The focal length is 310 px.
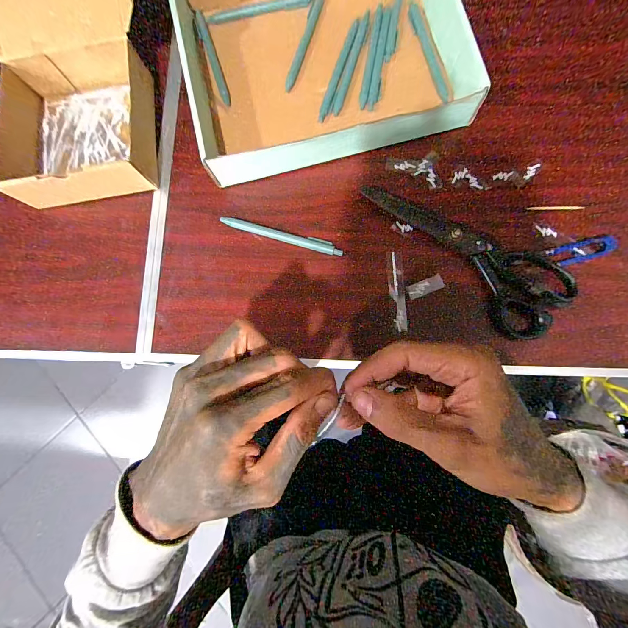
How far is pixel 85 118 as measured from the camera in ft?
1.27

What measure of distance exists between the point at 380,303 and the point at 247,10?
0.40m

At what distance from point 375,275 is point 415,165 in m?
0.14

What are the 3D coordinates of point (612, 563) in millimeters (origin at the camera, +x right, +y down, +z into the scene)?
(181, 151, 189)

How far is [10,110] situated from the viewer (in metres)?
0.35

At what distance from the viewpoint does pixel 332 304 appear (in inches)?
13.67

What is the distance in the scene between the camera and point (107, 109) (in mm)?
388

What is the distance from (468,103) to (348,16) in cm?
19.0

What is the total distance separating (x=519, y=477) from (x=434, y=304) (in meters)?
0.19

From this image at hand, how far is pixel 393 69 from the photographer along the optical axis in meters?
0.37

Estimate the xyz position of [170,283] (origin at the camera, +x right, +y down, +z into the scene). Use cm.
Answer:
(-16.5, -3.5, 35.8)

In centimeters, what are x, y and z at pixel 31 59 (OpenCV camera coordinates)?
(-31.8, -28.7, 35.1)

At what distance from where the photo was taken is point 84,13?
0.35m

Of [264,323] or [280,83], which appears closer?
[264,323]

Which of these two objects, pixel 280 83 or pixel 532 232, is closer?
pixel 532 232

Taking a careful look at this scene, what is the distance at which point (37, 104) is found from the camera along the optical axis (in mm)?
382

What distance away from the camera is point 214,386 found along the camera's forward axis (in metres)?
0.18

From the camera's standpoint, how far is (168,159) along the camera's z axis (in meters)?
0.38

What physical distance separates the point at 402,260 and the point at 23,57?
0.48m

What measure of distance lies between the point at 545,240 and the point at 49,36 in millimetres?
591
